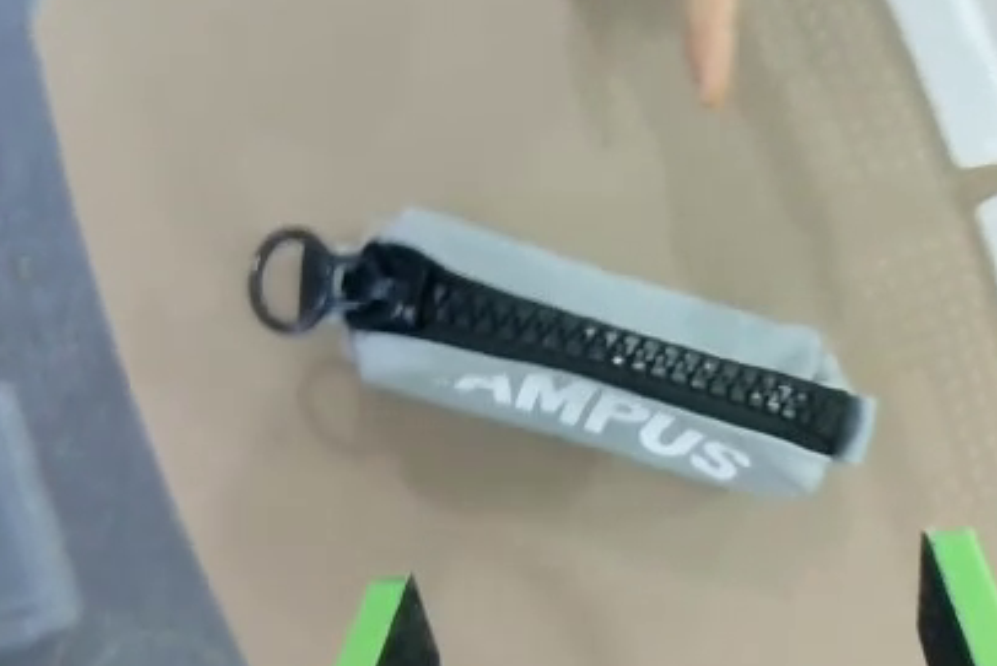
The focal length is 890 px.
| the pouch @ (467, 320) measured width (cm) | 7.5 |
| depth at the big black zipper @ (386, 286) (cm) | 30.9 |
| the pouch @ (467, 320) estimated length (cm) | 27.8 |
